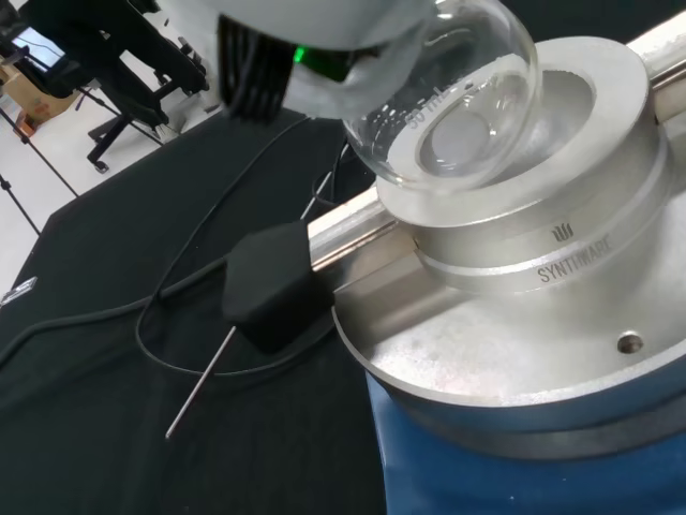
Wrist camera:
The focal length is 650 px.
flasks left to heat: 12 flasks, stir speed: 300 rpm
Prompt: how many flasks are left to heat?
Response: There are 12 flasks left to heat.

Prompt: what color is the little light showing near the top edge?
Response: The little light is green.

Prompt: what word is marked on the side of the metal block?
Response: It's marked SYNTHWARE.

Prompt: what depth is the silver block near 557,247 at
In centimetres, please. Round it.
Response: around 16 centimetres

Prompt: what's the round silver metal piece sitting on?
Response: It's sitting on top of a blue base.

